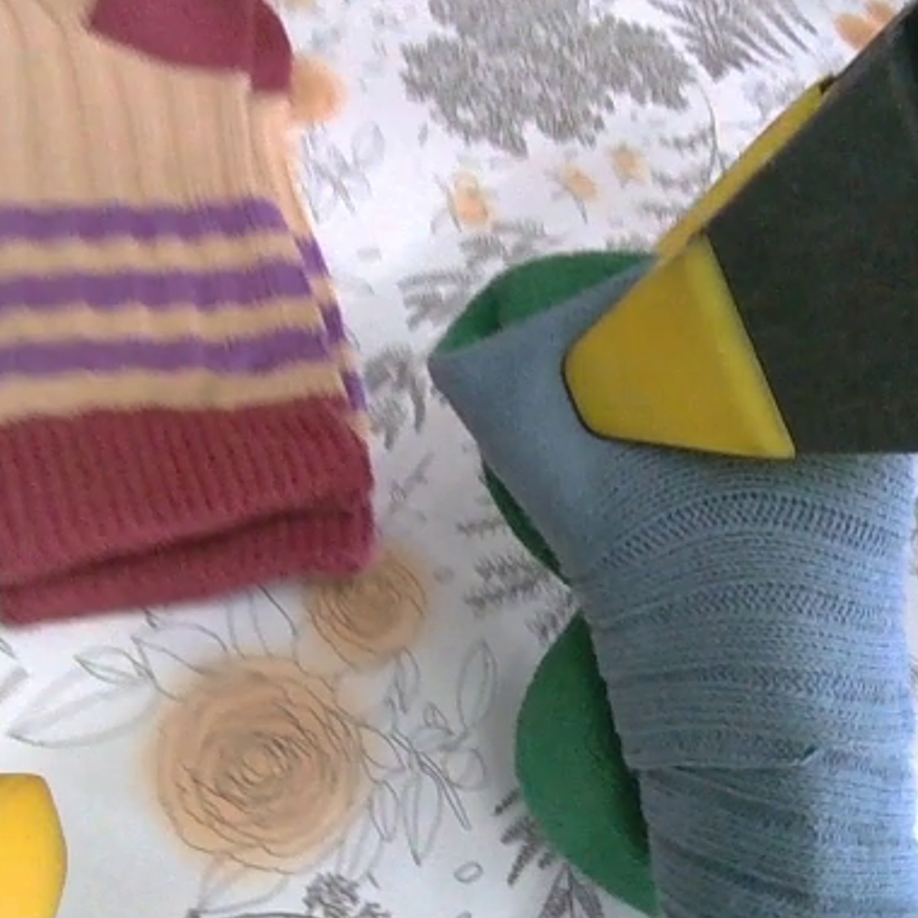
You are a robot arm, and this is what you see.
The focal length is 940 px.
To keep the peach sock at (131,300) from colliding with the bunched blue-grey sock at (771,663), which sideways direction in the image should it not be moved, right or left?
Right

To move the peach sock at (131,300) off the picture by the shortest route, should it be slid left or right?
Left

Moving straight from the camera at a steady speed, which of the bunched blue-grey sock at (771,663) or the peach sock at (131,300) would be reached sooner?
The bunched blue-grey sock

